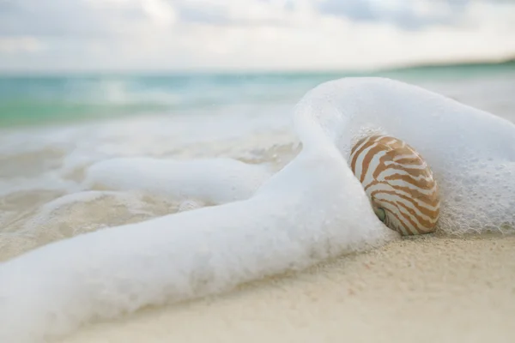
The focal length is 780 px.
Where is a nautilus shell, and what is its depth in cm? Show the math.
Location: (396, 183)
Opposite edges: (364, 138), (431, 231)
Size in pixels = sqrt((431 - 364)**2 + (231 - 138)**2) = 115 px
Actual size ~ 14.0 cm
Depth = focal length * actual size / size in pixels = 780 * 14.0 / 115 = 95.0 cm
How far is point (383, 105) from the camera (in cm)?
109.0
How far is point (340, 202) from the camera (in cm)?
88.1
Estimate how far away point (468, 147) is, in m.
1.048
